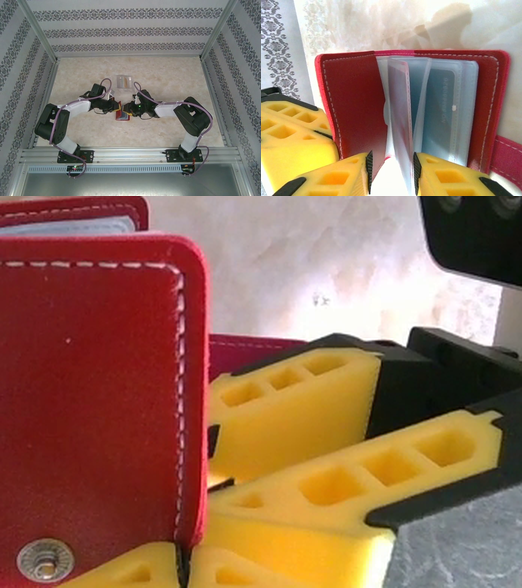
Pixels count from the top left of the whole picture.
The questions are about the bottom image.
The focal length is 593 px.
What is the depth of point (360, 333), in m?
0.294
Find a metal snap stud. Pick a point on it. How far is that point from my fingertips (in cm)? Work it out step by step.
Where the fingertips would meet: pixel (184, 577), depth ≈ 9.4 cm
Metal snap stud: pixel (47, 561), depth ≈ 10.0 cm
Ahead = object depth - fingertip depth = 10.0 - 9.4 = 0.6 cm
Right of the fingertips ≈ -2.3 cm
Down from the fingertips ≈ 0.0 cm
Total distance = √(ahead² + right² + down²) = √(0.6² + (-2.3)² + 0.0²) = 2.4 cm
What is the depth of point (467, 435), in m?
0.110
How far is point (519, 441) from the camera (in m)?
0.105
